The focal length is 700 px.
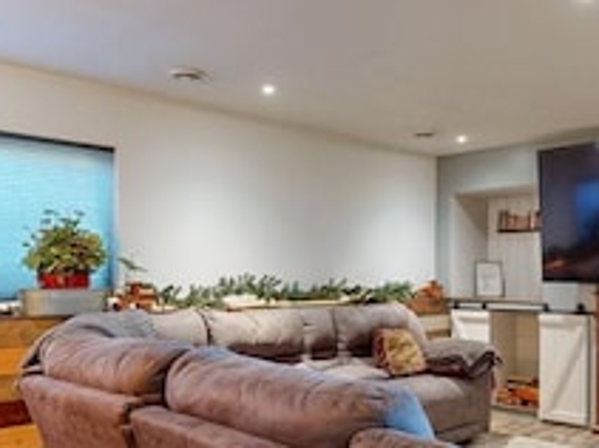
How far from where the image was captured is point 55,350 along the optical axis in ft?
8.30

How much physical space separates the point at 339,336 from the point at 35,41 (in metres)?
2.86

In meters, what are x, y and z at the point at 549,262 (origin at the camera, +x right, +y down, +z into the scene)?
(2.14, 0.34, 5.74)

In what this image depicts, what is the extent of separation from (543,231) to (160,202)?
3.11m

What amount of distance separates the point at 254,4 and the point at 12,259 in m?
2.27

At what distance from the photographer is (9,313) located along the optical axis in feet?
13.2

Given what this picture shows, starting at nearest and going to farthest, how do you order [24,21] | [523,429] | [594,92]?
1. [24,21]
2. [594,92]
3. [523,429]

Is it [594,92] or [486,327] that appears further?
[486,327]

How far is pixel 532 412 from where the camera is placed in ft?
19.4

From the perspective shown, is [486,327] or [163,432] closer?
[163,432]

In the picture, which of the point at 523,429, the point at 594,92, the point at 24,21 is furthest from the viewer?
the point at 523,429

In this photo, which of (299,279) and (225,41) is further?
(299,279)

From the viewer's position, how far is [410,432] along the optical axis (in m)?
1.47

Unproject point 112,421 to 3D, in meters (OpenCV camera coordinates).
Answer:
(-0.52, 0.57, 2.01)

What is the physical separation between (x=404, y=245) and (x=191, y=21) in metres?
3.79

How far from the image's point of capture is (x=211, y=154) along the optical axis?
5.37 metres

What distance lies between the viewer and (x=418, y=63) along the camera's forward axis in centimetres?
407

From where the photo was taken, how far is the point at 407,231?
6.84m

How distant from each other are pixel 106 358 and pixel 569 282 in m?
4.55

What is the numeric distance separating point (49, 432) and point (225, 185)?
3191 millimetres

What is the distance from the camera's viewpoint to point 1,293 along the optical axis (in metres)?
4.41

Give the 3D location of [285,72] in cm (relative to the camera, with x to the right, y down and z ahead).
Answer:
(-6, -90, 435)

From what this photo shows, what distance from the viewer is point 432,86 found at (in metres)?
4.54
